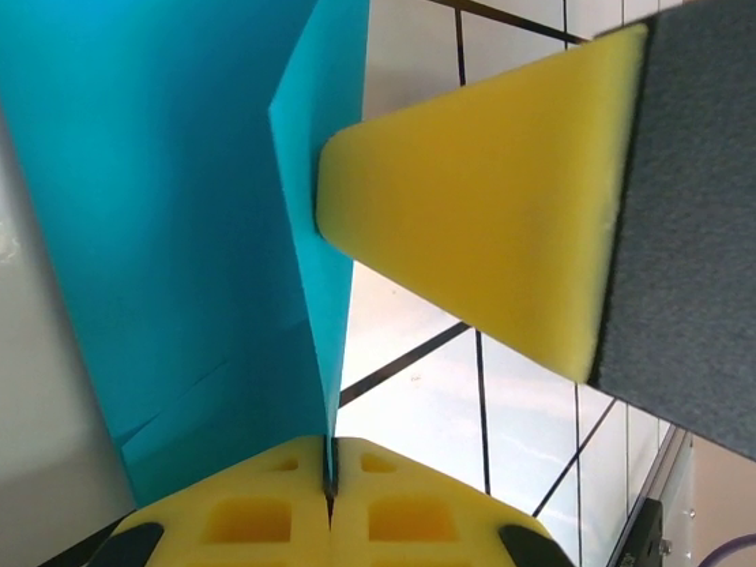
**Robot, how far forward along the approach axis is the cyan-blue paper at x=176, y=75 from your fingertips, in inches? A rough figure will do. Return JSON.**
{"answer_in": 1}

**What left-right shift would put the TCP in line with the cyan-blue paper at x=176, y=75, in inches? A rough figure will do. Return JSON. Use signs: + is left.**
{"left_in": 1}

